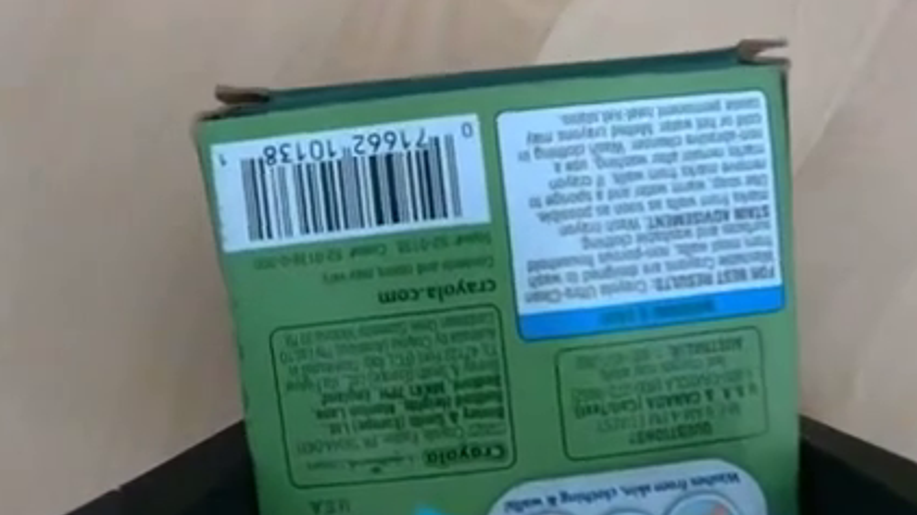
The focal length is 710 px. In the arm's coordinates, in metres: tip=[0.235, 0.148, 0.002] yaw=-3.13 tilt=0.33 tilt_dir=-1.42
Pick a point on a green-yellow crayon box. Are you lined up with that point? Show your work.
Green-yellow crayon box: pixel (500, 231)
Going straight down, the gripper lands at: (515, 427)
Offset right in the image: about -0.004 m
Offset up in the image: about 0.028 m
Image right, in the arm's axes = (cos(yaw), sin(yaw)) = (cos(-3.13), sin(-3.13)) = (-1.000, -0.012)
Image up, in the arm's axes = (-sin(yaw), cos(yaw)) = (0.012, -1.000)
Move = offset right * image right + offset up * image up = -0.004 * (-1.000, -0.012) + 0.028 * (0.012, -1.000) = (0.004, -0.028) m
Goal = tip + move = (0.235, 0.148) + (0.004, -0.028) = (0.239, 0.120) m
Distance to move = sqrt(0.004^2 + (-0.028)^2) = 0.028 m
Lined up (within 0.02 m)? 0.028 >= 0.02, so no
